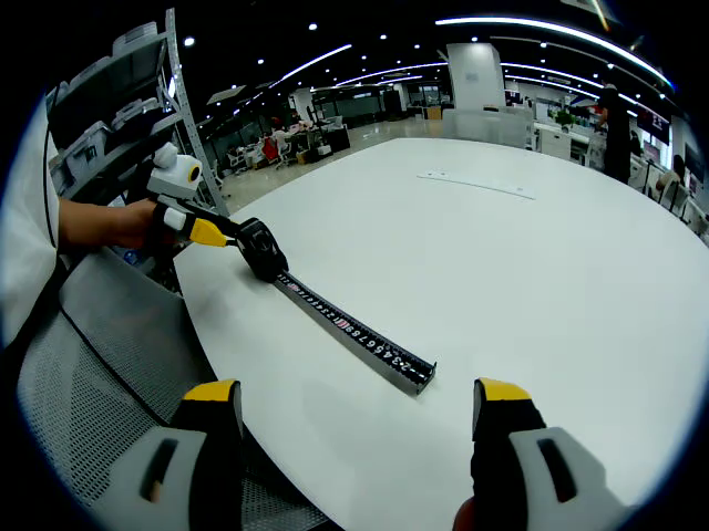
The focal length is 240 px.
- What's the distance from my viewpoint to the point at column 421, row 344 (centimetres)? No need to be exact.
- It's 21 centimetres away.
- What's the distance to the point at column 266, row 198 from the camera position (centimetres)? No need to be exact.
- Estimated at 66 centimetres.
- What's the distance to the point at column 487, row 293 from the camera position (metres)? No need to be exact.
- 0.23 metres from the camera.
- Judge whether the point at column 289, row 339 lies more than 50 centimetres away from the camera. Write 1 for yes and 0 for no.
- 0
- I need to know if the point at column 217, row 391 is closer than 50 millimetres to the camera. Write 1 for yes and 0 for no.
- 0
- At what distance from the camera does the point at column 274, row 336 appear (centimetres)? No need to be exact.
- Roughly 25 centimetres from the viewpoint.
